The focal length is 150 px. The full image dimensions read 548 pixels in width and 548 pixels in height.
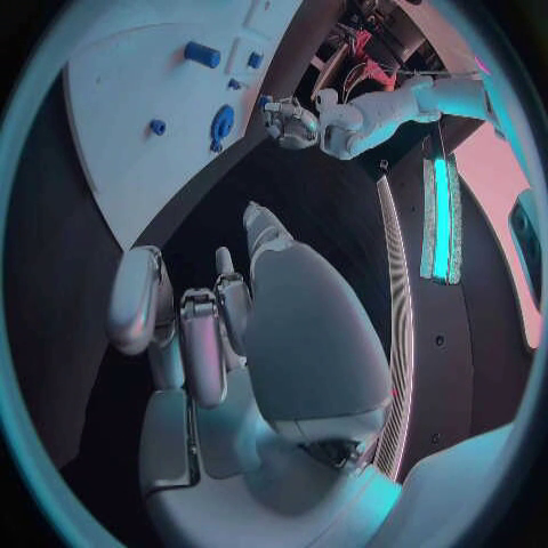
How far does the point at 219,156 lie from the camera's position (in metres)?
0.34

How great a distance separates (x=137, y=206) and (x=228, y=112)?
20.7cm

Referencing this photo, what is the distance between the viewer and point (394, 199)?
72.42 inches

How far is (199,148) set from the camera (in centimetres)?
23.1

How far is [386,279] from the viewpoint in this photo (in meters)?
1.40

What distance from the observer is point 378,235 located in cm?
158.7

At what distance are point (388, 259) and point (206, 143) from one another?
2.03 meters

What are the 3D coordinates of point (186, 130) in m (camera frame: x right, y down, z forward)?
(-0.123, -0.171, 0.171)

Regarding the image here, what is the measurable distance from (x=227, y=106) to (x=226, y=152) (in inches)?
6.11

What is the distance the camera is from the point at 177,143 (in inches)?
6.69

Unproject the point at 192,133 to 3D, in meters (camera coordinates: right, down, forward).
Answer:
(-0.122, -0.178, 0.186)

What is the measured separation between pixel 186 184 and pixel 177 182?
48mm

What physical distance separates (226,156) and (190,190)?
0.15 m

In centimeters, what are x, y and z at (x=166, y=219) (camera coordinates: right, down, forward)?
(-20.9, -8.8, 26.3)

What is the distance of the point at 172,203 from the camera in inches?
10.24

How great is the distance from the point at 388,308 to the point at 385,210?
134.4 cm

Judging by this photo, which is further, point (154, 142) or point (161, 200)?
point (161, 200)

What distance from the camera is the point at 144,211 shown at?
7.06 inches

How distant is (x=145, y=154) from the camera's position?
0.416 ft
